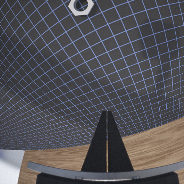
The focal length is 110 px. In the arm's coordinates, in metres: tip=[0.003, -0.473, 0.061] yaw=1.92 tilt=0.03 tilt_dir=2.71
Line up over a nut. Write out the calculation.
Nut: pixel (74, 8)
Going straight down, the gripper lands at: (105, 81)
Gap right in the image ≈ -0.026 m
Gap up in the image ≈ 0.086 m
Image right, in the arm's axes = (cos(yaw), sin(yaw)) = (cos(1.92), sin(1.92)) = (-0.342, 0.940)
Image up, in the arm's axes = (-sin(yaw), cos(yaw)) = (-0.940, -0.342)
Move = gap right × image right + gap up × image up = -0.026 × (-0.342, 0.940) + 0.086 × (-0.940, -0.342) = (-0.072, -0.054) m
New position = tip + move = (0.003, -0.473) + (-0.072, -0.054) = (-0.069, -0.527) m
Length of the move = √((-0.072)² + (-0.054)²) = 0.090 m
Lined up to begin with (within 0.02 m)? 0.090 ≥ 0.02, so no
